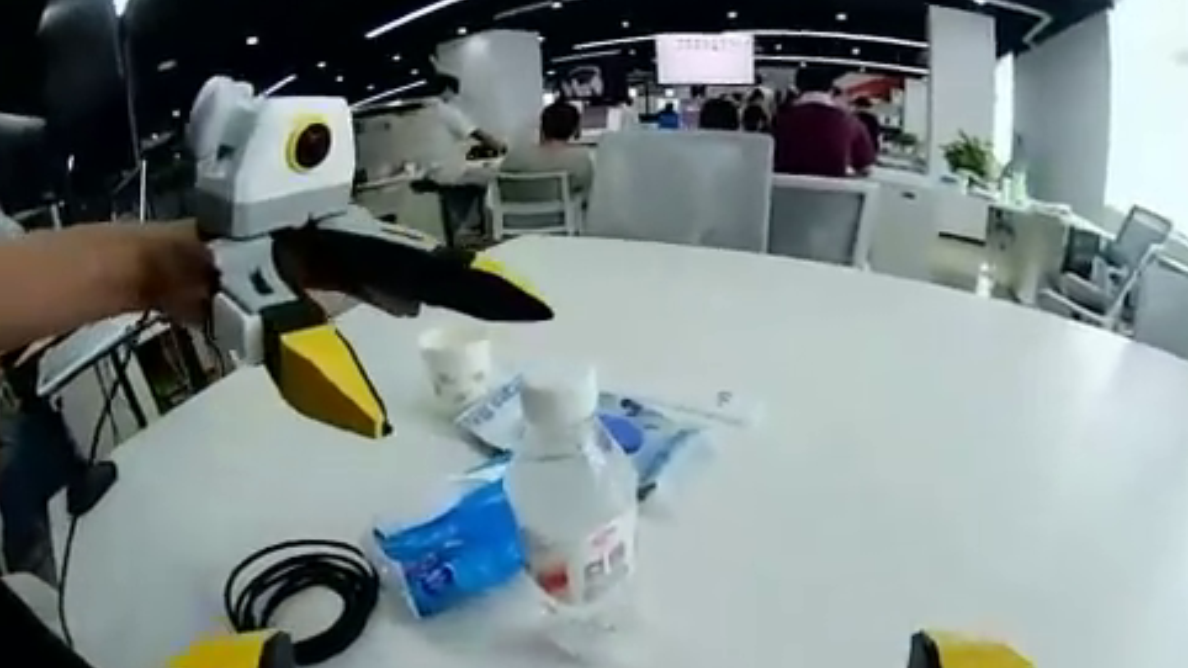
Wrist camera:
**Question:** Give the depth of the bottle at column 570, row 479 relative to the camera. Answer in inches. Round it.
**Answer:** 9 in

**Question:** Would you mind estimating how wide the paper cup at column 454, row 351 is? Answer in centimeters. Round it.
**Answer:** 6 cm

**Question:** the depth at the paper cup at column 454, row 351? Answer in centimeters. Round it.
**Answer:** 49 cm

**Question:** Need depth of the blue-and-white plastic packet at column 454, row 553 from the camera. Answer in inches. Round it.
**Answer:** 13 in

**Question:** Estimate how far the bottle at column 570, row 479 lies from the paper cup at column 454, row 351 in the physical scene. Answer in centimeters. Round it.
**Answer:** 30 cm

